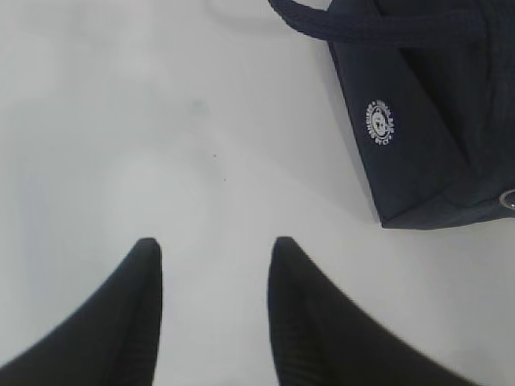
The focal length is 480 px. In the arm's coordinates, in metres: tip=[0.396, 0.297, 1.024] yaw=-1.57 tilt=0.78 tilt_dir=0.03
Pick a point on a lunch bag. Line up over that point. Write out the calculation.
Lunch bag: at (420, 122)
Spot straight below the gripper: (219, 328)
Offset right in the image ≈ 0.131 m
Offset up in the image ≈ 0.121 m
Image right, in the arm's axes = (cos(yaw), sin(yaw)) = (cos(-1.57), sin(-1.57)) = (0.001, -1.000)
Image up, in the arm's axes = (-sin(yaw), cos(yaw)) = (1.000, 0.001)
Move = offset right × image right + offset up × image up = 0.131 × (0.001, -1.000) + 0.121 × (1.000, 0.001) = (0.121, -0.131) m
Target = tip + move = (0.396, 0.297) + (0.121, -0.131) = (0.517, 0.166) m
Length of the move = √(0.121² + (-0.131)²) = 0.178 m
Lined up already (within 0.02 m)? 0.178 ≥ 0.02, so no
